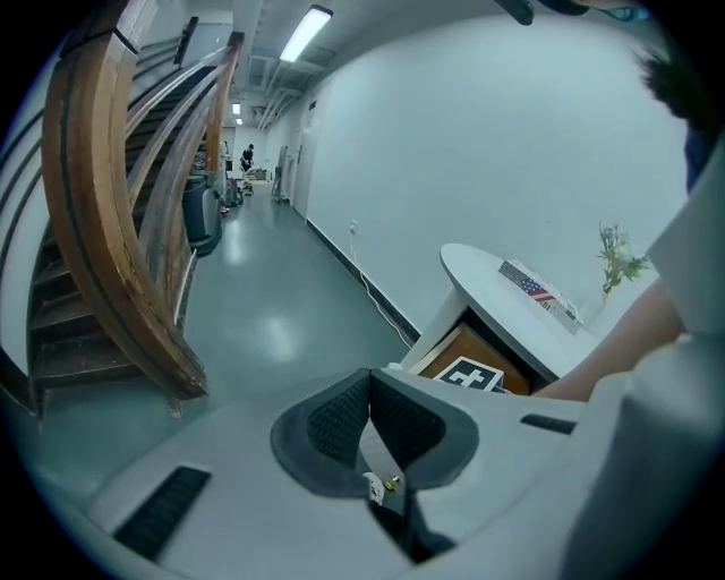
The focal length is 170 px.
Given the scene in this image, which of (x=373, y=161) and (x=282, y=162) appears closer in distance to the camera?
(x=373, y=161)

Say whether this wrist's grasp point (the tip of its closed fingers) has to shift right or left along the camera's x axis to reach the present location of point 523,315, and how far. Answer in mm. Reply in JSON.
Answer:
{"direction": "right", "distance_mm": 271}

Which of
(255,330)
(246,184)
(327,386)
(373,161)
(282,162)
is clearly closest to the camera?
(327,386)

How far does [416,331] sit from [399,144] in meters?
1.24

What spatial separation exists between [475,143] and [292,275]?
4.921 feet

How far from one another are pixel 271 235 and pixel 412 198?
5.516ft

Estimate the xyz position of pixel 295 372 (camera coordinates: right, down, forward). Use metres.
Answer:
(-0.356, 0.431, 0.785)

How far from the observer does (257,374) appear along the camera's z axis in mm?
710

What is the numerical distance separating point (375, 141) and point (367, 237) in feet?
2.50

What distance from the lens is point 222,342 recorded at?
758mm

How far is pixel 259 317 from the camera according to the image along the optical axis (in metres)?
0.97

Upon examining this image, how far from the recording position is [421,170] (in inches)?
33.01

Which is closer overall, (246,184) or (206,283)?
(206,283)

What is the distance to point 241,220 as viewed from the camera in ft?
6.53

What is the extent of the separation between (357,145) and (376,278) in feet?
3.83

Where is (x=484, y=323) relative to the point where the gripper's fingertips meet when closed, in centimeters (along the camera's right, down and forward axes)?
(26.7, 2.9, 23.4)

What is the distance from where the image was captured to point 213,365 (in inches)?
25.53

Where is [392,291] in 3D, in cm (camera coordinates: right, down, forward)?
(19.7, 2.7, 120.7)

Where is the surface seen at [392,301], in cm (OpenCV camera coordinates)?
(20.0, 10.2, 122.3)

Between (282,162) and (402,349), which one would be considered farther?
(282,162)

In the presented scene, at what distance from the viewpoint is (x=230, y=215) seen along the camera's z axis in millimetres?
2033

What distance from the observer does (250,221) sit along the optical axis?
2.02 m

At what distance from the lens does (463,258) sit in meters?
0.37

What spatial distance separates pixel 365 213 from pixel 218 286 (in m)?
1.26

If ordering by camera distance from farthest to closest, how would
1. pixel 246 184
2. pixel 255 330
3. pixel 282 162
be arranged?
pixel 246 184 → pixel 282 162 → pixel 255 330

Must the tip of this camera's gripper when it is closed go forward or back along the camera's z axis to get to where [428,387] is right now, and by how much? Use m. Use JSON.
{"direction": "back", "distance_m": 0.033}

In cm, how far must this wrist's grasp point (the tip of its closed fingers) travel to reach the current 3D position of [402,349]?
103.8
